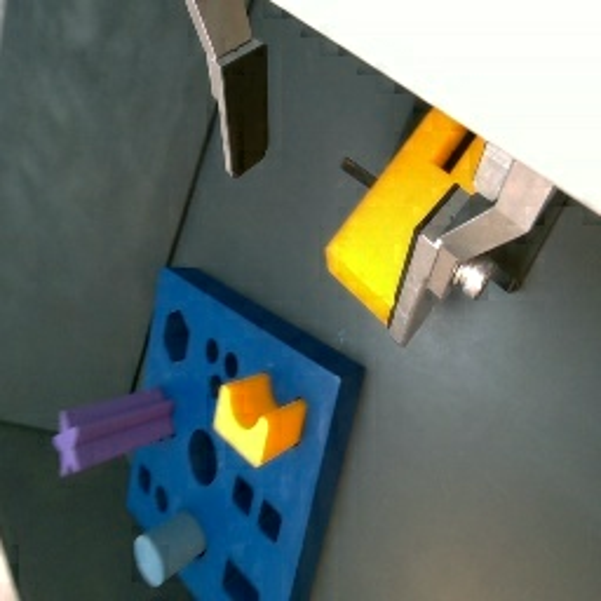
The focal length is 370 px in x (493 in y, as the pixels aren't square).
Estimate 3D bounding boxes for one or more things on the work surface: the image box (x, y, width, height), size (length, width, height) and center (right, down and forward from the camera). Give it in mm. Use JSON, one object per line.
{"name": "yellow block", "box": [214, 373, 94, 94], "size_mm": [51, 31, 100], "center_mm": [-16, 68, 312]}

